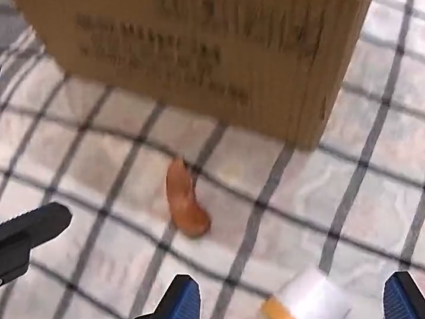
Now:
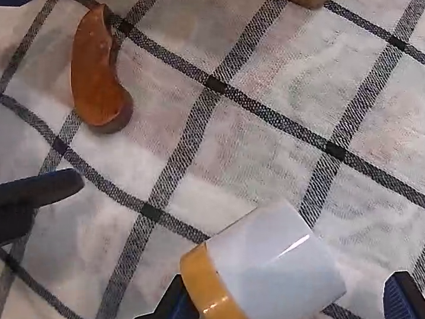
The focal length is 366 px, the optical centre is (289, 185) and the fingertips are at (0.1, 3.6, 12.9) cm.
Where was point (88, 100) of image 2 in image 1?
[183, 219]
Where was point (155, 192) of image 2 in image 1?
[232, 270]
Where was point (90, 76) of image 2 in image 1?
[182, 203]
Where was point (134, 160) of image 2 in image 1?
[216, 253]
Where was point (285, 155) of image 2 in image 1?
[306, 241]
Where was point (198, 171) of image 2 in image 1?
[256, 255]
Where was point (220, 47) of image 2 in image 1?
[260, 181]
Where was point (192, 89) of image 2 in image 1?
[247, 207]
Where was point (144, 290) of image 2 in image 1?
out of view
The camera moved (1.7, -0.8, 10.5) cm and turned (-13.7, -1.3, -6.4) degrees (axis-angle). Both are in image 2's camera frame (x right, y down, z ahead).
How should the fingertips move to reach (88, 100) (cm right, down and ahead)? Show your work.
Same point in image 1: (183, 219)
Lens distortion: too large to triangulate
Estimated depth ≈ 12.6 cm
Right of the camera ≈ -8.0 cm
Down from the camera ≈ -3.4 cm
From the fingertips = (right, down, depth) − fingertips = (-8.0, -3.4, 12.6) − (0.1, 3.6, 12.9) = (-8.1, -7.0, -0.3) cm
Between the fingers? no
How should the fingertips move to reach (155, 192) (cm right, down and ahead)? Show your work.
Same point in image 1: (232, 270)
Lens distortion: small
Corrected for the turn = (232, 270) rotated by (13.7, 1.3, 6.4) degrees = (238, 175)
Parallax in x = 238 − 155 = 83 px
Pixels from centre = 238 − 289 = -51 px
Depth = (focal length × move right − pixels from centre × move ahead) ÷ parallax = (366 × 1.7 − (-51) × 10.5) ÷ 83 = (622.2 − (-535.5)) ÷ 83 = 1157.7 ÷ 83 = 13.9 cm
Right of the camera ≈ -5.4 cm
Down from the camera ≈ 0.3 cm
From the fingertips = (right, down, depth) − fingertips = (-5.4, 0.3, 13.9) − (0.1, 3.6, 12.9) = (-5.5, -3.3, 1.0) cm
Between the fingers? no
